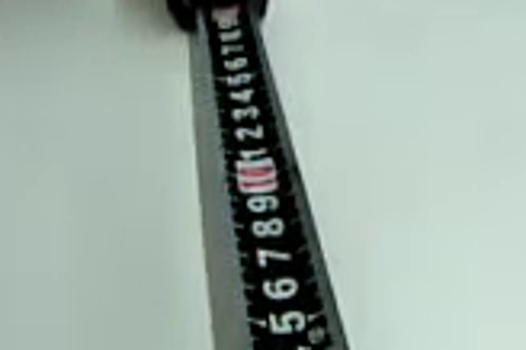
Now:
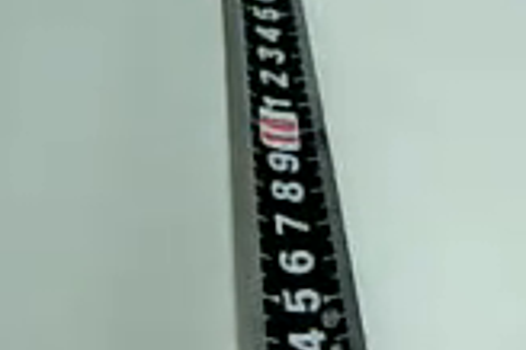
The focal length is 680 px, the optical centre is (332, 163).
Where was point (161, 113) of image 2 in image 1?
[140, 285]
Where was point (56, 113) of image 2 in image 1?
[27, 281]
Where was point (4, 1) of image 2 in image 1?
out of view
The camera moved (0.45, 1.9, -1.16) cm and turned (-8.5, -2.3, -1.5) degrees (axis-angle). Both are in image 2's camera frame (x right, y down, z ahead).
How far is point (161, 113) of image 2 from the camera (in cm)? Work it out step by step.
In image 1: (140, 285)
Lens distortion: too large to triangulate
Depth: about 19.0 cm
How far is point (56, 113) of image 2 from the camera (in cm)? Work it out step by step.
In image 1: (27, 281)
Lens distortion: too large to triangulate
Depth: about 19.1 cm
